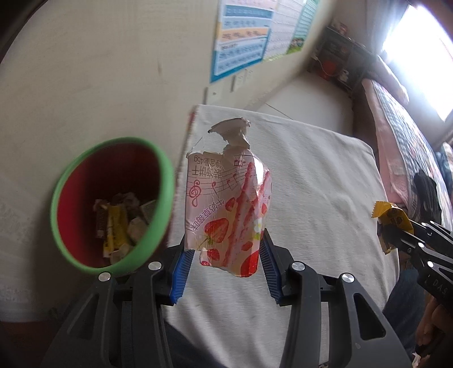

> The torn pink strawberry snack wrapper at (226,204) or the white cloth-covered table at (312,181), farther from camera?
the white cloth-covered table
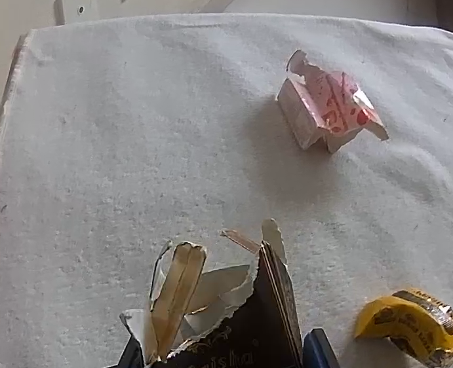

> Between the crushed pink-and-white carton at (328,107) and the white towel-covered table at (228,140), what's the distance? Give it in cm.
8.0cm
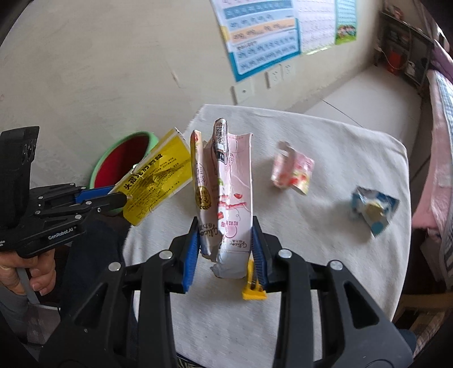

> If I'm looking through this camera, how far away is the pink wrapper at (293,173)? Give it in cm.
25.1cm
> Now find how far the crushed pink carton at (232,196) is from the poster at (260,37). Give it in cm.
64.0cm
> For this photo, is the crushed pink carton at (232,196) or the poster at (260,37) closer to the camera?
the crushed pink carton
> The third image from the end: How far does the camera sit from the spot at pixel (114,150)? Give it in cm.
27.8cm
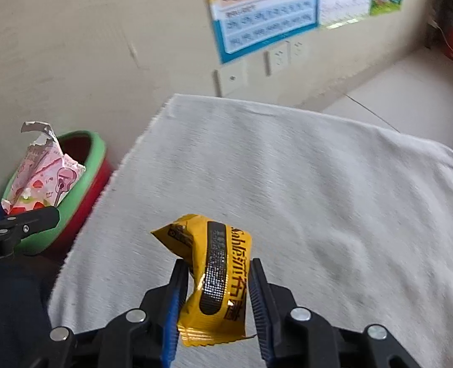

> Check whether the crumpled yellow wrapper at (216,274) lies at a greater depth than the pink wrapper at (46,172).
no
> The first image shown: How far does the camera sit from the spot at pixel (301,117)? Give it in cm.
111.5cm
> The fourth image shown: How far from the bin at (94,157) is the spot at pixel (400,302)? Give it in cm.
43.3cm
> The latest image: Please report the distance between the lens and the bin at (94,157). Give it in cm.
33.5cm
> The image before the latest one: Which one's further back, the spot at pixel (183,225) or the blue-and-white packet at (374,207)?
the spot at pixel (183,225)
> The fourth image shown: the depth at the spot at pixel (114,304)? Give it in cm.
25.5cm
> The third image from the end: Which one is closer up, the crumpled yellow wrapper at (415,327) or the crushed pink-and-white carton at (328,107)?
the crumpled yellow wrapper
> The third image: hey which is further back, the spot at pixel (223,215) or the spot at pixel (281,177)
the spot at pixel (281,177)
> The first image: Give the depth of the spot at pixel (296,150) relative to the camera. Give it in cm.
34.1cm
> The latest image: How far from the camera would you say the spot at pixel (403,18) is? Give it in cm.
95.9cm
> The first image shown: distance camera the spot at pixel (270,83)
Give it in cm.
96.1cm
